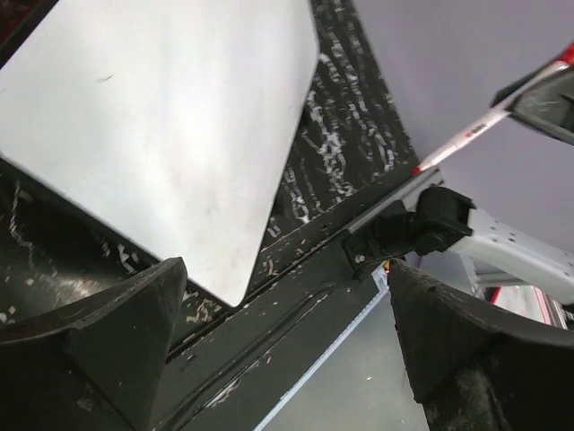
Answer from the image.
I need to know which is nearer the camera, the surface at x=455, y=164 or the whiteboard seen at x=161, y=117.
the whiteboard seen at x=161, y=117
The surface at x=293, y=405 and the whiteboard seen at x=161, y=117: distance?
36.1 cm
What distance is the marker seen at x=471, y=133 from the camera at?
25.0 cm
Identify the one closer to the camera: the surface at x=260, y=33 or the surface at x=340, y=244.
the surface at x=260, y=33
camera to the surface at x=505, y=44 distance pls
63.6 cm
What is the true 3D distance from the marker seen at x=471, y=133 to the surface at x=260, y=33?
23.1 cm
